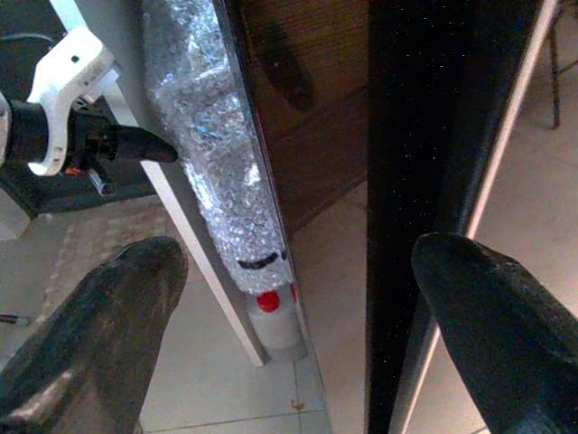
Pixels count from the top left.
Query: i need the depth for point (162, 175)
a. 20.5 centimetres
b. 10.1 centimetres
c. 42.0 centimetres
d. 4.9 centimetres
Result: c
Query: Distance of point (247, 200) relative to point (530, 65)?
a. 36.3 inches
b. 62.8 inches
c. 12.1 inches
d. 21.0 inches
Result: c
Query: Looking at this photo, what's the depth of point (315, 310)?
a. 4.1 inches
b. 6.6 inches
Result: b
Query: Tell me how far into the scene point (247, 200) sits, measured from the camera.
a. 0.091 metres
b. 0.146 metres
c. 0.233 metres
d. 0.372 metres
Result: d
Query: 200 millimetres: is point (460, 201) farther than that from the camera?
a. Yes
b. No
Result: b
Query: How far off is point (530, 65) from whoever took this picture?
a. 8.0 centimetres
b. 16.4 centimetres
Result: a
